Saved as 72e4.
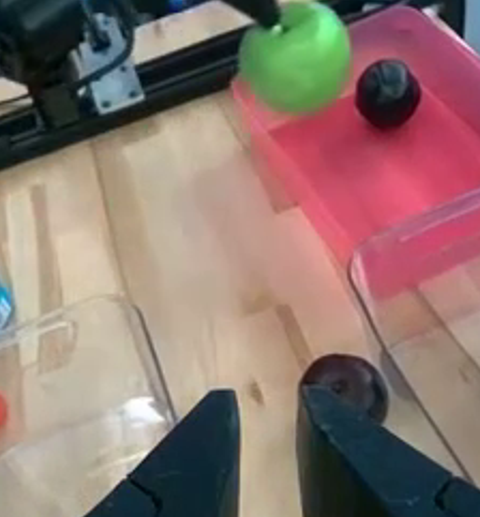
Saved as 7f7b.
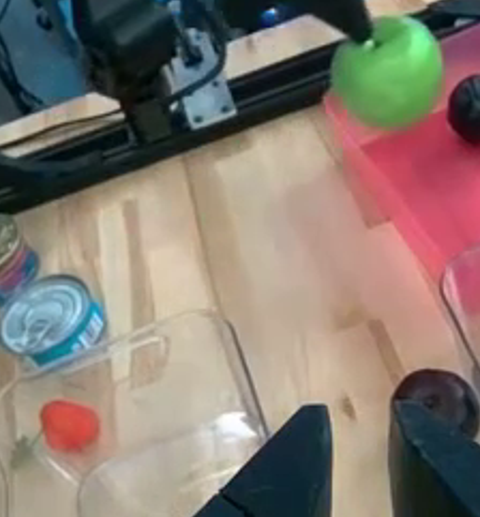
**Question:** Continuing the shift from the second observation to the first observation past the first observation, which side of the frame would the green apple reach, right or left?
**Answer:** left

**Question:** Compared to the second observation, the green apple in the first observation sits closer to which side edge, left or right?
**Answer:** left

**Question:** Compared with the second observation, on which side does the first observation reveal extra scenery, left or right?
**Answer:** right

